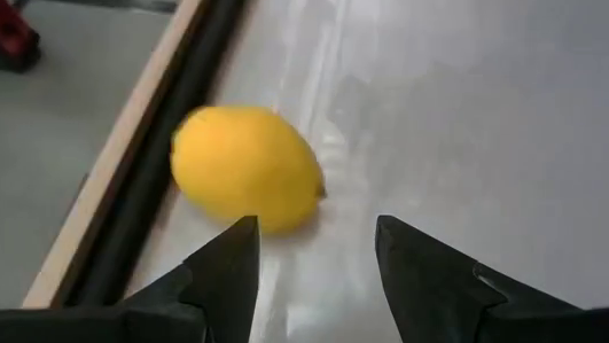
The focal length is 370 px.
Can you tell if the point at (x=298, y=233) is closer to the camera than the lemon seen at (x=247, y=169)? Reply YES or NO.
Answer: NO.
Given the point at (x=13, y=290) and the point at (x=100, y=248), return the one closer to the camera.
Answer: point at (x=100, y=248)
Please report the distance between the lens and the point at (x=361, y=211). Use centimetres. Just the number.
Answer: 17.8
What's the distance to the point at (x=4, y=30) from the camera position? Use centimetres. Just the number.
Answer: 117.9
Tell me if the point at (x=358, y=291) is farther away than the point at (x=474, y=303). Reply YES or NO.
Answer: YES.
